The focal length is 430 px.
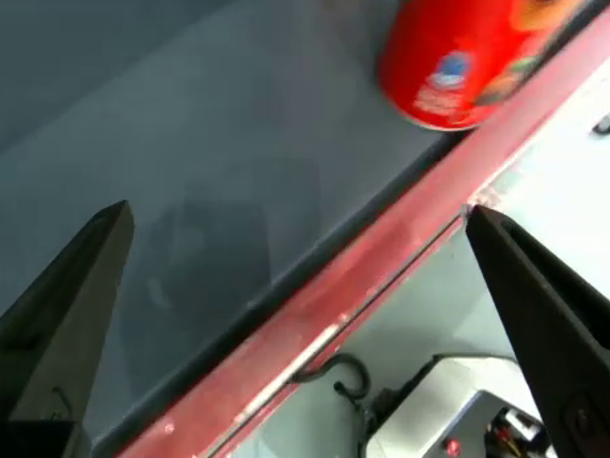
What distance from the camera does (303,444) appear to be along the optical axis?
97.2 centimetres

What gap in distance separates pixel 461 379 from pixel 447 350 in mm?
219

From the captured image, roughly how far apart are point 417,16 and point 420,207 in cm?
8.2

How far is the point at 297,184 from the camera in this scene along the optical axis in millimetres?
202

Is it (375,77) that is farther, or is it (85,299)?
(375,77)

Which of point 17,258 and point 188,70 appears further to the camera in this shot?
point 188,70

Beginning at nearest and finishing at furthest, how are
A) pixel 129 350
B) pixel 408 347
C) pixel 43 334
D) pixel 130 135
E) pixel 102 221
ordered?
pixel 43 334, pixel 102 221, pixel 129 350, pixel 130 135, pixel 408 347

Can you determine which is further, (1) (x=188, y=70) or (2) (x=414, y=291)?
(2) (x=414, y=291)

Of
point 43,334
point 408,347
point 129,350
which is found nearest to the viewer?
point 43,334

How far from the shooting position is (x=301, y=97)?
221 millimetres

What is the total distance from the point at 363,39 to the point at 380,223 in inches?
4.16

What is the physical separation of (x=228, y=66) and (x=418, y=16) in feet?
0.319

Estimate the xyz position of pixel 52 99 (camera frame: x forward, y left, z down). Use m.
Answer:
(0.213, 0.130, -0.066)

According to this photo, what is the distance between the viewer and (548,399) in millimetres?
97

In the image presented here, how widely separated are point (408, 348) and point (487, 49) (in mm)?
1012

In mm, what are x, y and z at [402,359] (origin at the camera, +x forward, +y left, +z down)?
(1088, -238, 323)

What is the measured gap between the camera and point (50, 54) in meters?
0.223

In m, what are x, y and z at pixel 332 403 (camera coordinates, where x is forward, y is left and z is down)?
(1.010, -0.062, 0.406)

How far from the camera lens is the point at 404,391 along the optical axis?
917 millimetres

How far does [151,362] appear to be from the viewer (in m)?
0.169

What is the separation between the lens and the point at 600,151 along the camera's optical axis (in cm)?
136.9

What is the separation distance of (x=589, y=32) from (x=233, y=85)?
0.194 m

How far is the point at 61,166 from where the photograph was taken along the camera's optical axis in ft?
0.655
